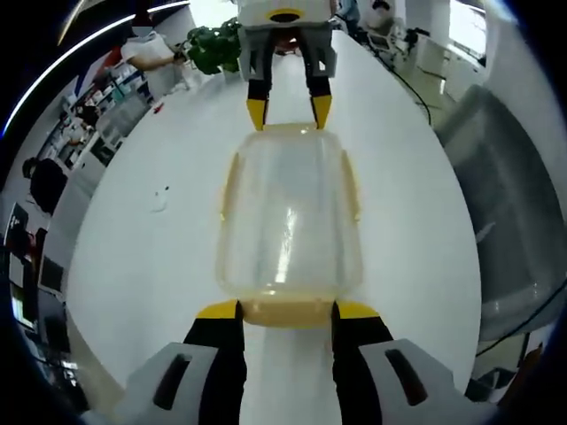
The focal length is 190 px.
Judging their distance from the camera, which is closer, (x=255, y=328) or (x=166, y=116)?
(x=255, y=328)

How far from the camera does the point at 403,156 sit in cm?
27.7

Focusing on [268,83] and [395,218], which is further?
[395,218]

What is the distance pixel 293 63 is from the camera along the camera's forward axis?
57.0 centimetres

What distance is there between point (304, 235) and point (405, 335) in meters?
0.181

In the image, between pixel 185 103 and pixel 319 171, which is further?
pixel 185 103

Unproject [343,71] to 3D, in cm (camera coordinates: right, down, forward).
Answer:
(18.3, -47.2, 47.4)

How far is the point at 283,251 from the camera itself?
0.615 ft

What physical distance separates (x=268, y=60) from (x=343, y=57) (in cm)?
67.5

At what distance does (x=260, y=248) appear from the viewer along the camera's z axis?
0.191 meters

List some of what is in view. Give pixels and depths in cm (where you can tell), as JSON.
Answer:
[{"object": "white counter", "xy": [133, 266], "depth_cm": 27.0}, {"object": "clear container", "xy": [289, 220]}]

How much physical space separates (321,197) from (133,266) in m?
0.375

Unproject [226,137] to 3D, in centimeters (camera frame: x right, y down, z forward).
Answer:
(-13.8, -16.8, 38.0)

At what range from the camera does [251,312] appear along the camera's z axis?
0.103 m

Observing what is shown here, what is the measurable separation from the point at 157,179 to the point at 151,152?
167 mm

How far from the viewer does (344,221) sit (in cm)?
19.5

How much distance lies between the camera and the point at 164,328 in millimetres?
207

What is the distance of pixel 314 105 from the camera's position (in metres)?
0.177
